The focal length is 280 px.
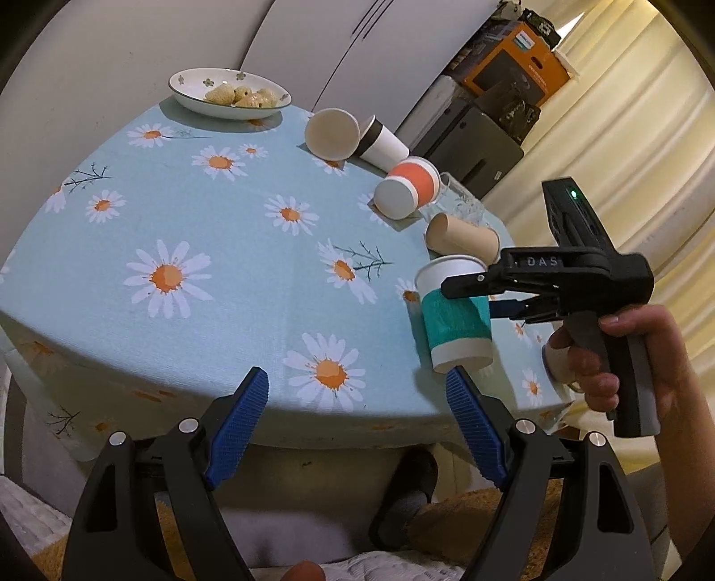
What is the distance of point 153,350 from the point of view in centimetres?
12.8

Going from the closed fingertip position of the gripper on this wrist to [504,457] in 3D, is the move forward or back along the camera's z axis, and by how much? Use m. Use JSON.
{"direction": "back", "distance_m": 0.067}

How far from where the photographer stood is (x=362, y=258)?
0.885 feet

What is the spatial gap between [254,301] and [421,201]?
248 mm

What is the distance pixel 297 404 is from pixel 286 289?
0.086 meters

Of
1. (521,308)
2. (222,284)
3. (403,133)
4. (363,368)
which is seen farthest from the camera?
(403,133)

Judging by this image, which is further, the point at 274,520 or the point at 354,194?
the point at 274,520

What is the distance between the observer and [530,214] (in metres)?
1.035

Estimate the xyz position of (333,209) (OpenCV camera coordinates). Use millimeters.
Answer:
(-28, -98, 290)

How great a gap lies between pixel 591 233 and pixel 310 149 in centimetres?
34.2

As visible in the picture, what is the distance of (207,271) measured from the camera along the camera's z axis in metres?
0.175

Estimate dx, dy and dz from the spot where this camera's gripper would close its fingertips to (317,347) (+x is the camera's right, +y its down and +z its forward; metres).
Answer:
(-0.029, -0.001, 0.061)

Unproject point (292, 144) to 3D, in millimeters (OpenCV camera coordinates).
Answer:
(-90, -213, 329)

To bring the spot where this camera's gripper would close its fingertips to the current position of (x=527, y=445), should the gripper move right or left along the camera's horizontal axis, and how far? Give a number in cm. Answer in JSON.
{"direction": "right", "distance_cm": 5.1}

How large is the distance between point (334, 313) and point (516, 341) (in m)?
0.290

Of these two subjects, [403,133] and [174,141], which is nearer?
[174,141]

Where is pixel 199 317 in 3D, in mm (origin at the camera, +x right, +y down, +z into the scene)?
(-102, 12, 156)

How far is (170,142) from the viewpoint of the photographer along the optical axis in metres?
0.216

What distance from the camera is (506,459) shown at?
63 mm

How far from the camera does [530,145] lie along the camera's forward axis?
1.022m

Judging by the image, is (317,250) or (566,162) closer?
(317,250)

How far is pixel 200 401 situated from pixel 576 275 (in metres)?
0.248

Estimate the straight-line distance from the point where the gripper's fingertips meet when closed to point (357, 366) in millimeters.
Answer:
71

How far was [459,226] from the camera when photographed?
31.9cm

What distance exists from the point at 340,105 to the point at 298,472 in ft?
5.451

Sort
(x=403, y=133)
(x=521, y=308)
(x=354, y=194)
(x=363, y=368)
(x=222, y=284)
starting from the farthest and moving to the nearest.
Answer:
(x=403, y=133) > (x=354, y=194) > (x=521, y=308) > (x=363, y=368) > (x=222, y=284)

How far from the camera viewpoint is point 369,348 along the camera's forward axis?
8.45 inches
